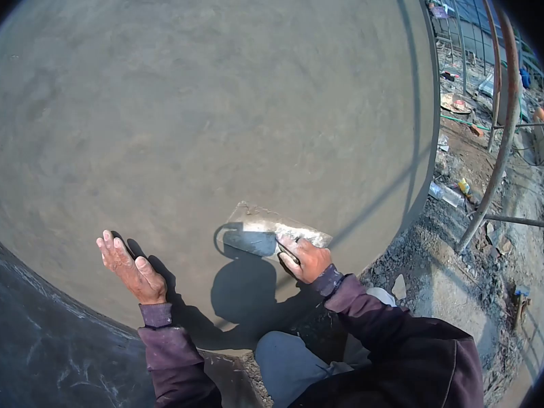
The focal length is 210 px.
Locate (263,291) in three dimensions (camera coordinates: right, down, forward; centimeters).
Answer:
(-2.1, 23.1, 52.0)

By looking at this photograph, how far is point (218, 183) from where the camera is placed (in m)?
0.299

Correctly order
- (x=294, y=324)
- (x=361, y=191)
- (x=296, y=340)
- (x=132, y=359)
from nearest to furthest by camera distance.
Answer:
(x=132, y=359) → (x=361, y=191) → (x=296, y=340) → (x=294, y=324)

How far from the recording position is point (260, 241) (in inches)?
15.84

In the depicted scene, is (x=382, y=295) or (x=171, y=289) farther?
(x=382, y=295)

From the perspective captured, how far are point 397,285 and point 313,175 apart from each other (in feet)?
2.322

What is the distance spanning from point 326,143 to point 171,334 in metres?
0.425

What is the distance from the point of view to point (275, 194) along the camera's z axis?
363 mm

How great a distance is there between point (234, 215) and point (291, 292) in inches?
14.85

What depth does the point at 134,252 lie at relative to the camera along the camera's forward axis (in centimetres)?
27.8

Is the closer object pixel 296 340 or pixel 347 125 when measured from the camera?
pixel 347 125

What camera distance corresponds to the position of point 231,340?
2.051 ft

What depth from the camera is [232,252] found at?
15.28 inches

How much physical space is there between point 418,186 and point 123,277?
0.986m

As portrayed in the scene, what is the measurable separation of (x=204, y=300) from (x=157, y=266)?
0.548 ft

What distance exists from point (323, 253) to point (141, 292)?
345mm

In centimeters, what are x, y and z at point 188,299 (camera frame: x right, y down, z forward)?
(-18.2, 21.0, 40.1)

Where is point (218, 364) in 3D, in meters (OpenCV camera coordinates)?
(-0.187, 0.583, 0.581)

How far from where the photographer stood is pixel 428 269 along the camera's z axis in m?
0.705

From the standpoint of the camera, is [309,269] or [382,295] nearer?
[309,269]

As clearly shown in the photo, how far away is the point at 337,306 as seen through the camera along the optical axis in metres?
0.354

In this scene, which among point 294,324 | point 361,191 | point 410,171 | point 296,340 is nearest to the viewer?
point 361,191

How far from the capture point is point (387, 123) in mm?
418
